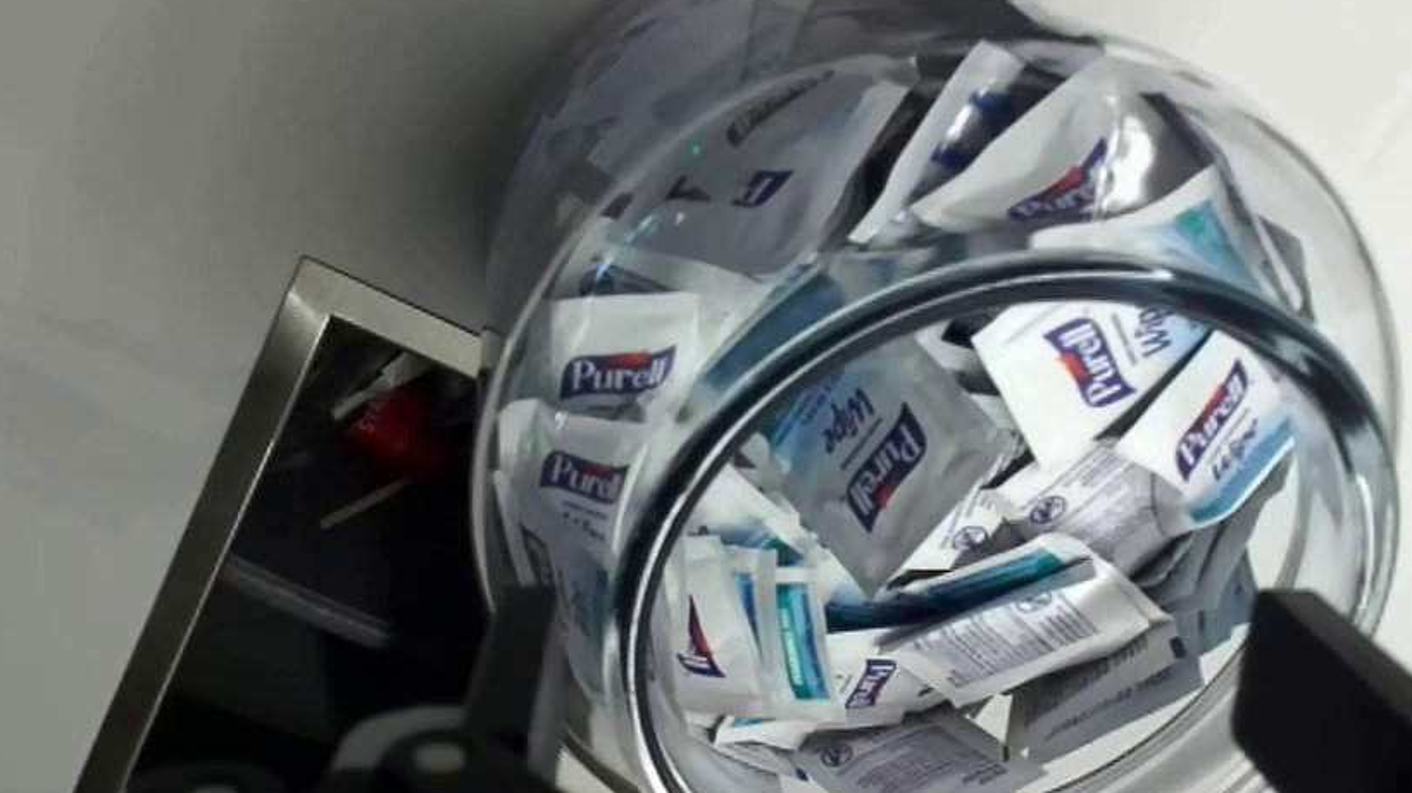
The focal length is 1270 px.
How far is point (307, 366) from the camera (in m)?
0.474
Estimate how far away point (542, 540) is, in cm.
30.1
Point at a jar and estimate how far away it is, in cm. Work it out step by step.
Location: (854, 168)
Edge pixels: (487, 401), (1391, 468)
Size in the image = sqrt((1391 - 487)^2 + (468 - 401)^2) = 906 px
Actual size ≈ 18.6 cm
Depth = focal length * actual size / size in the image = 1270 * 18.6 / 906 = 26.1 cm
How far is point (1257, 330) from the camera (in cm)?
22.3
